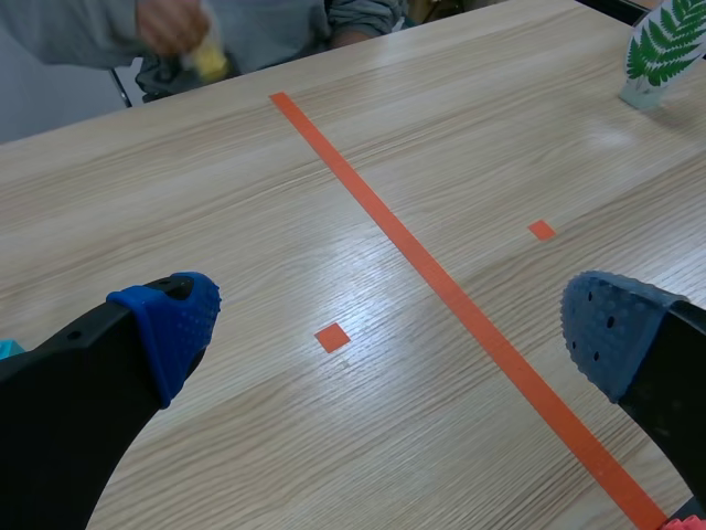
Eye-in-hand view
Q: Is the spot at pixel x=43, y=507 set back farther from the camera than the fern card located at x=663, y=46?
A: Nope.
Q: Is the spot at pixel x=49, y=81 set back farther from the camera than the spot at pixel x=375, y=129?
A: Yep.
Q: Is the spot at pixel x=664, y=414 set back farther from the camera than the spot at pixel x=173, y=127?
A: Nope.
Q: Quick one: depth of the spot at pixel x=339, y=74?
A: 55.5 centimeters.
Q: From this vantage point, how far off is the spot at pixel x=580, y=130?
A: 48.8 centimeters.
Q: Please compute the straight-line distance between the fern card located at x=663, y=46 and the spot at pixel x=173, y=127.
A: 55.2 centimeters.
